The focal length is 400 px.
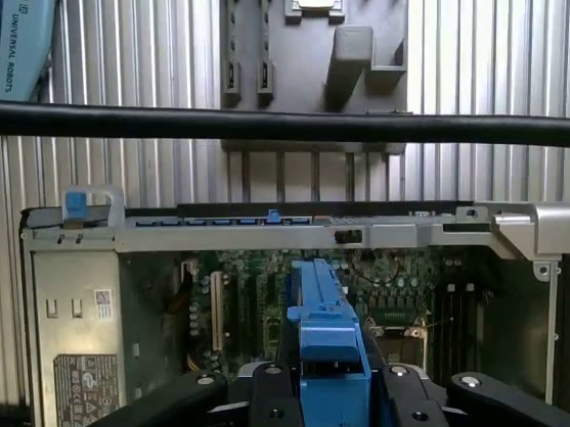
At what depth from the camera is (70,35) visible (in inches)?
18.38

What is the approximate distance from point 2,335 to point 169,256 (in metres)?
0.258

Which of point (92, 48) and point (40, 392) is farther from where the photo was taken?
point (92, 48)

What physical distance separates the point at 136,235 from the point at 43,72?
279mm

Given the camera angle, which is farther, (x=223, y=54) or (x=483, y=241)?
(x=223, y=54)

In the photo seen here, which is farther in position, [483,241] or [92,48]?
[92,48]

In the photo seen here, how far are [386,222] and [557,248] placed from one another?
0.125 m

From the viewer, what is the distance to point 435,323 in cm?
44.3

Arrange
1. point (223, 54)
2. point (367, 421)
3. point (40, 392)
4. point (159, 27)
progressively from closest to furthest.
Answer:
point (367, 421), point (40, 392), point (223, 54), point (159, 27)

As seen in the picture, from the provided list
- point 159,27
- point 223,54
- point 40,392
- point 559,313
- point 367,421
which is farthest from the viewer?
point 159,27

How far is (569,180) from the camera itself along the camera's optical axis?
17.69 inches

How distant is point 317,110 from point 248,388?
38.6 cm

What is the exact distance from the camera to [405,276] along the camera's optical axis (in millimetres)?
446

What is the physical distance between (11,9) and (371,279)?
478 mm

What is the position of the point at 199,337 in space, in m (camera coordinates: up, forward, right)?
(-0.141, 0.452, -0.097)

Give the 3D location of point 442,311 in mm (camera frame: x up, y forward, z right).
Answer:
(-110, 442, 177)

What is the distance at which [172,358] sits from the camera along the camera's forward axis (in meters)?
0.415

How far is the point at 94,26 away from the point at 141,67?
0.070 m

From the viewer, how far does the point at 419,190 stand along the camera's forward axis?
1.500ft

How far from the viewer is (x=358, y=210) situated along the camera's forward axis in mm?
444

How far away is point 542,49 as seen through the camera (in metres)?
0.446

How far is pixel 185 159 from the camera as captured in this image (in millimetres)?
467

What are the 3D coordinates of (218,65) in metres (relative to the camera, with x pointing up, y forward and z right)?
(0.166, 0.461, -0.075)
